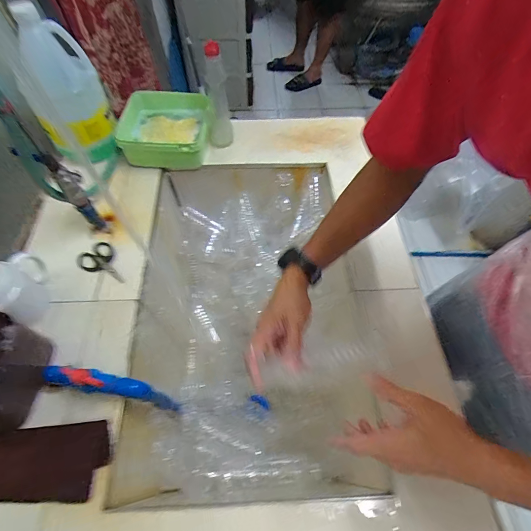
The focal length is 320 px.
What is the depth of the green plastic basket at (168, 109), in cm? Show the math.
Opposite edges: (115, 131), (210, 131)
Real span parallel to the image plane ~ 22.8 cm
Span in the image = 210 - 115 = 95 px
Distance from the camera = focal length * real span / span in the image = 320 * 22.8 / 95 = 76.8 cm
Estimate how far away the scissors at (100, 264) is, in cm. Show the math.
Opposite edges: (76, 264), (123, 279)
Real span parallel to the image plane ~ 9.4 cm
Span in the image = sqrt((123 - 76)**2 + (279 - 264)**2) = 49 px
Distance from the camera = focal length * real span / span in the image = 320 * 9.4 / 49 = 61.4 cm
